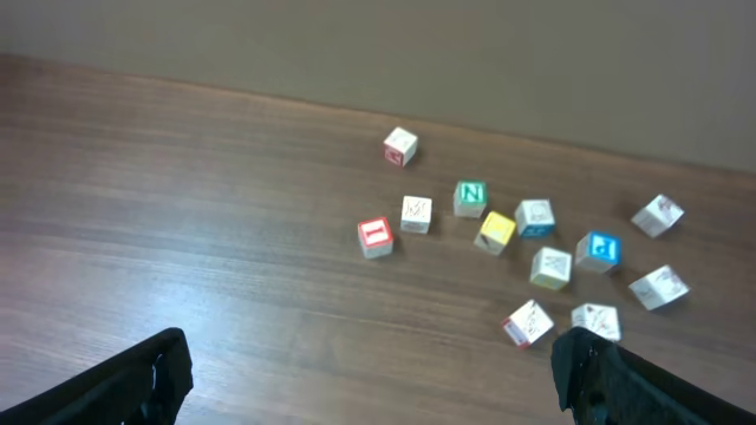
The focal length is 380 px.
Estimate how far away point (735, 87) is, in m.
0.391
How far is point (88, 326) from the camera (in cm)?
37.9
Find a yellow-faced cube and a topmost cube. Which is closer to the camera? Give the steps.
Yellow-faced cube: pixel (497, 229), depth ≈ 40.4 cm
Topmost cube: pixel (399, 143), depth ≈ 46.0 cm
Compare the depths: 40.4 < 46.0
Answer: yellow-faced cube
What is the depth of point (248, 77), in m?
0.522
